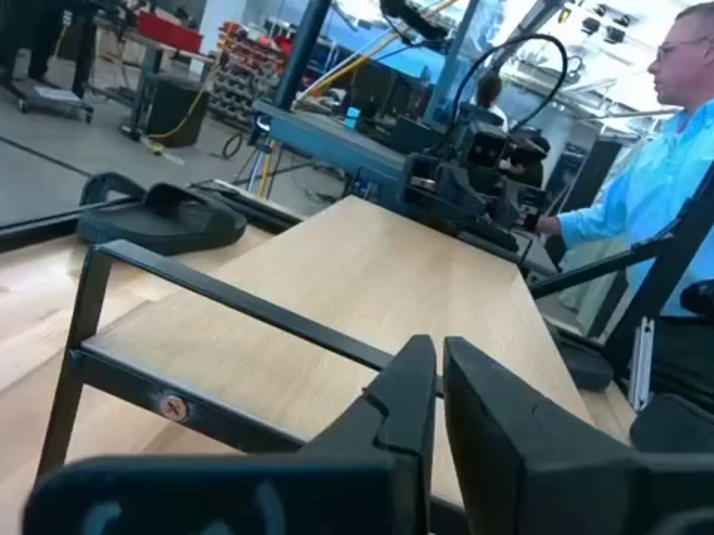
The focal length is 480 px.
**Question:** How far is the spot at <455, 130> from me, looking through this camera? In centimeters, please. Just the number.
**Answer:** 65

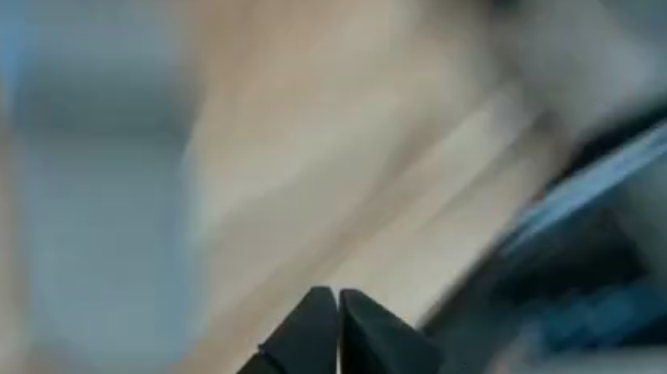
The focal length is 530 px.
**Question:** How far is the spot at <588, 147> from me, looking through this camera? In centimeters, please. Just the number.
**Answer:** 52

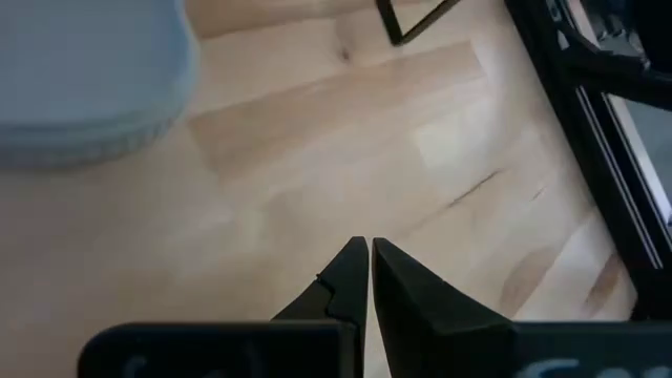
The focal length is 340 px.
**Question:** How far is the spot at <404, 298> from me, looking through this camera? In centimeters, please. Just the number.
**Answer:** 7

